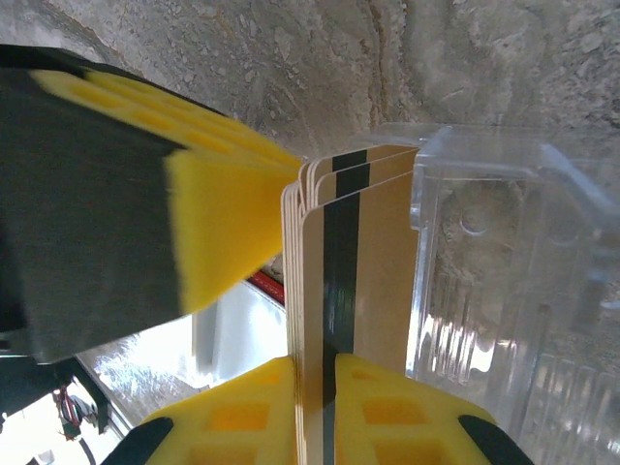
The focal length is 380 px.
1. How far from the camera would you say the surface at column 572, row 343 is (meters)?
0.109 metres.
2. How far away from the viewer does the surface at column 119, row 61 sit (meters)?
0.199 metres.
3. Is the surface at column 385, row 172 nearer the camera than the surface at column 533, row 370, or is it the reverse?
The surface at column 385, row 172.
